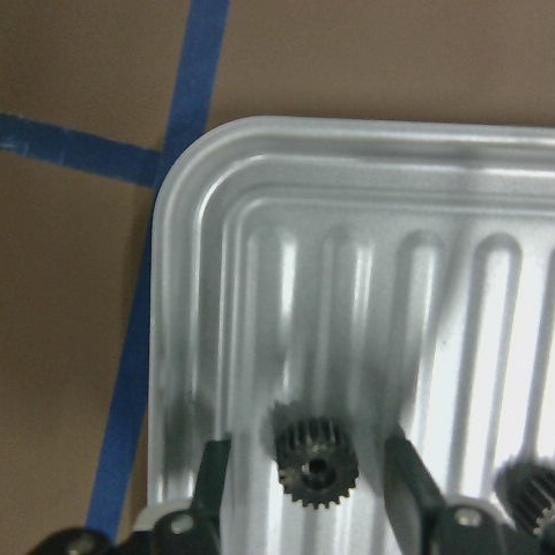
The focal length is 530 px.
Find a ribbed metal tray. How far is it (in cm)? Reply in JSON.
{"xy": [370, 274], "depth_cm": 14.4}
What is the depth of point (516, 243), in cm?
14.3
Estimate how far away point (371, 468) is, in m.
0.153
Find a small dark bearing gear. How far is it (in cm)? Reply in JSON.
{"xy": [316, 457], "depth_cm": 14.0}
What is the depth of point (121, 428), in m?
0.154
